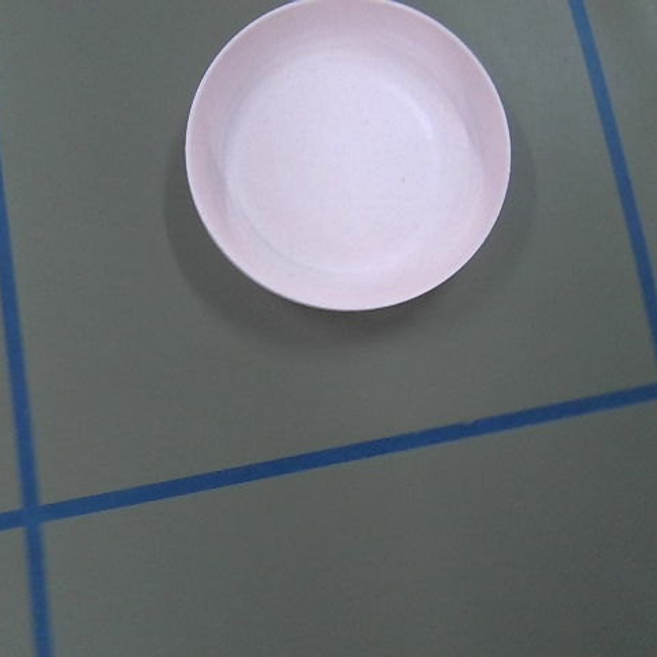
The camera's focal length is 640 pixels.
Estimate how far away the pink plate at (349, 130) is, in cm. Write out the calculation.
Physical size ≈ 19.6 cm
Edges: (186, 155), (509, 155)
Size in the image = 509 - 186 = 323 px
Distance from the camera = focal length · physical size / size in the image = 640 · 19.6 / 323 = 38.8 cm
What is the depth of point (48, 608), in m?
0.358
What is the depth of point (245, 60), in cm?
38.9
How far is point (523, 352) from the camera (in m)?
0.396
